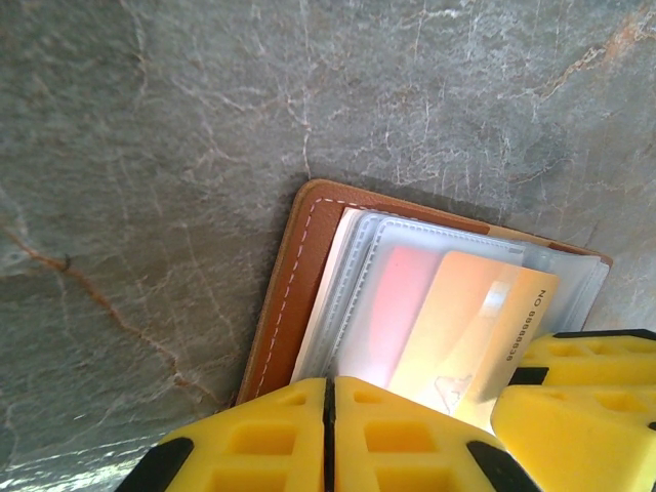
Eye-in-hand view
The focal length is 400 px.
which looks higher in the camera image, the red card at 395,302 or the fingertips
the red card at 395,302
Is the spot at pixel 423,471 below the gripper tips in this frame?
yes
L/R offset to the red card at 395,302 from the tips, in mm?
right: 15
